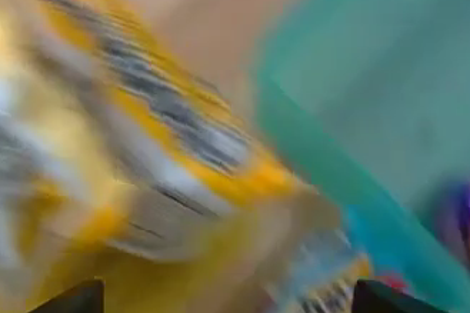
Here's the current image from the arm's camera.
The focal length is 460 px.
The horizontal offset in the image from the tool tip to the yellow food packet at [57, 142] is 1.8 inches left.
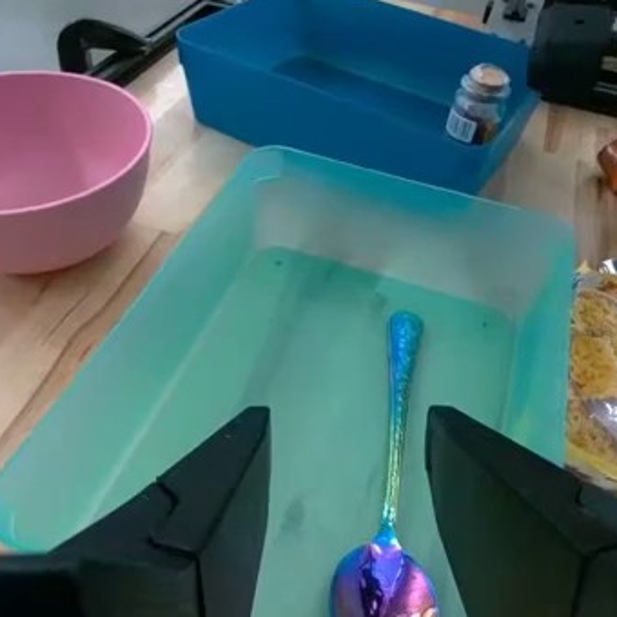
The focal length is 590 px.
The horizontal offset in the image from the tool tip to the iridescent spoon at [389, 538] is 1.1 inches right.
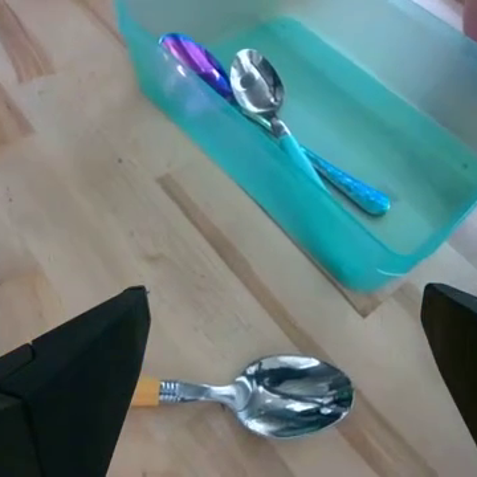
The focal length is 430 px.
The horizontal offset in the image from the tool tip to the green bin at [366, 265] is 1.9 inches right.
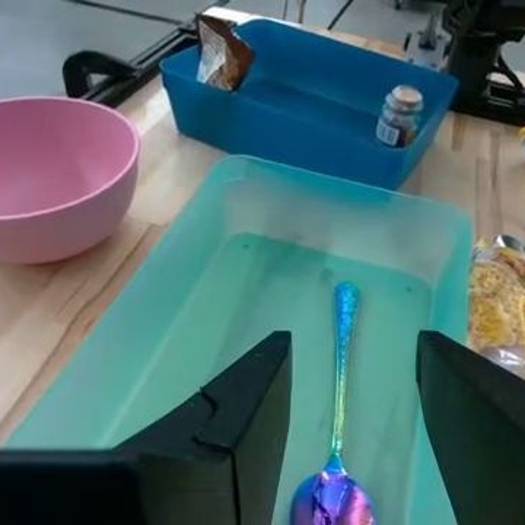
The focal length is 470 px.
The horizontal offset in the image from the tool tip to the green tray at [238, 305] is 2.6 inches left.
